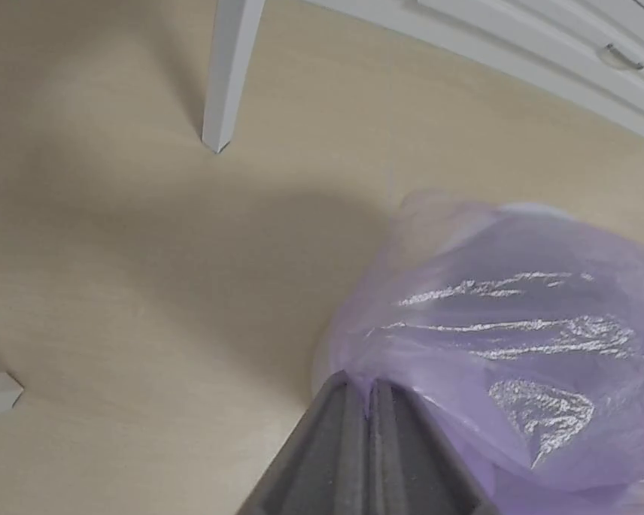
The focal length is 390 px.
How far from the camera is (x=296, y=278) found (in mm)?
424

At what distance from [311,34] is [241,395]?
1.551ft

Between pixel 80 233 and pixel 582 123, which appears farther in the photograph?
pixel 582 123

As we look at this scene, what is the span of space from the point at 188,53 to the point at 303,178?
8.69 inches

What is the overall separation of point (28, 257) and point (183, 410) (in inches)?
8.19

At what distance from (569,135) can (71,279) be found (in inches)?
32.41

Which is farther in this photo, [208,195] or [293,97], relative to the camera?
[293,97]

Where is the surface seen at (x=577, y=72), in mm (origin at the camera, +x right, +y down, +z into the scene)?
(469, -325, 567)

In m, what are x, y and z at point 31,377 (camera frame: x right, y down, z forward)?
(-0.269, 0.122, 0.324)

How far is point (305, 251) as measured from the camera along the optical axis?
1.422 ft

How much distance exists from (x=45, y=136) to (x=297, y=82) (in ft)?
1.023

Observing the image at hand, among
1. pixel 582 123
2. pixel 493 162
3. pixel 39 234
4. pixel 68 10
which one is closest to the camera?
pixel 39 234

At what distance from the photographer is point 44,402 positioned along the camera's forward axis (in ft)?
1.059

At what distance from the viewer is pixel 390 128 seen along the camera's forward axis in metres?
0.508

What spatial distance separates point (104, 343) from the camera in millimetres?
352

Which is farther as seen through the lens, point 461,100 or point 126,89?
point 461,100

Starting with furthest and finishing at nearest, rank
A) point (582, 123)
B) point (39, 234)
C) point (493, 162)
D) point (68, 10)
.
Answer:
1. point (582, 123)
2. point (493, 162)
3. point (68, 10)
4. point (39, 234)

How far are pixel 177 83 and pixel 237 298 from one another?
262mm

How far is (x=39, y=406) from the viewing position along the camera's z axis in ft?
1.052

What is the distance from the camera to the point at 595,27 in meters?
0.458

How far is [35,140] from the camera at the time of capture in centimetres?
36.2

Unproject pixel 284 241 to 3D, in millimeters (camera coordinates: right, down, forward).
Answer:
(-41, -17, 428)

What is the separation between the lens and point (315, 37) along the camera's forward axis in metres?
0.504
